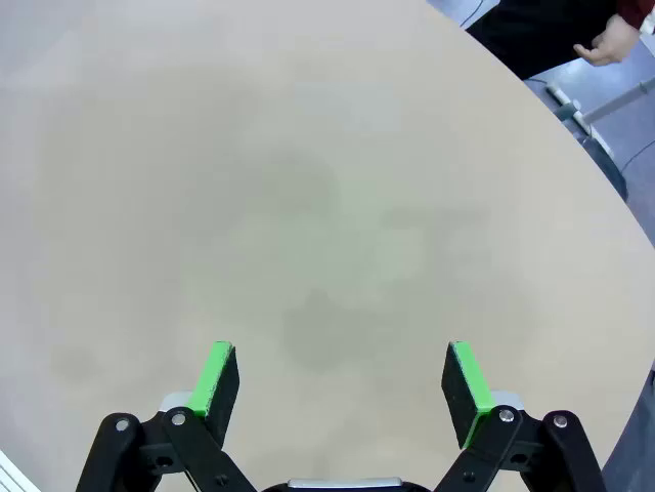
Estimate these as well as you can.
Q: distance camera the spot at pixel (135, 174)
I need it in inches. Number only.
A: 9.9
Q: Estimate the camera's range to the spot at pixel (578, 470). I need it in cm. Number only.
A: 6.6
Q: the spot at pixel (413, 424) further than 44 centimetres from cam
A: No
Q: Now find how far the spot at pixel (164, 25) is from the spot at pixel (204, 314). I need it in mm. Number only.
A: 257
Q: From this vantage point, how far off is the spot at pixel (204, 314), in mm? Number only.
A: 248
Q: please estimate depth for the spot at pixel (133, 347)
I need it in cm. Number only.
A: 23.6
